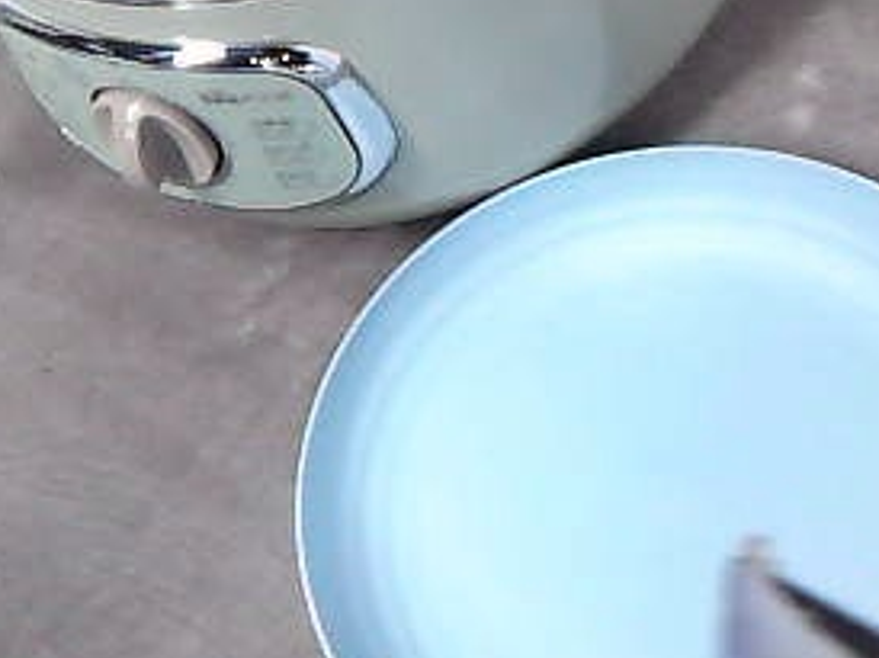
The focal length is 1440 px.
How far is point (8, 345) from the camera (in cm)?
49.9
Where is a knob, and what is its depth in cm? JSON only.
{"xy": [162, 146], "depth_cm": 40.1}
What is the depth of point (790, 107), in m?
0.44
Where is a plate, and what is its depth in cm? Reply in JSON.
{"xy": [668, 354], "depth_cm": 41.1}
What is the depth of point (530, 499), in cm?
40.7
